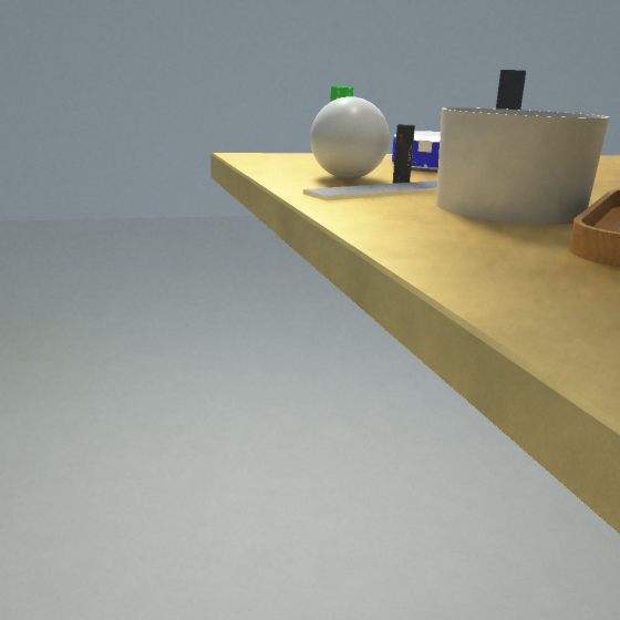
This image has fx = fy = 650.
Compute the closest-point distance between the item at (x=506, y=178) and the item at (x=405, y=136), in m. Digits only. 0.060
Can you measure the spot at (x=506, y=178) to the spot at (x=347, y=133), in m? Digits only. 0.172
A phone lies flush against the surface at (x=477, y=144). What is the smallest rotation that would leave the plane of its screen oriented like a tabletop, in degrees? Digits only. 87
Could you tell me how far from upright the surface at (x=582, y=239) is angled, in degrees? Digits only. 0
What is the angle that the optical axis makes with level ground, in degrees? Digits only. 19
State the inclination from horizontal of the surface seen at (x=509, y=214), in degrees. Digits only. 87
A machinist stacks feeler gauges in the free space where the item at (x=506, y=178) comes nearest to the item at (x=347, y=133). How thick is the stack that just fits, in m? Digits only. 0.078
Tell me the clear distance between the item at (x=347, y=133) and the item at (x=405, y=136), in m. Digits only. 0.008
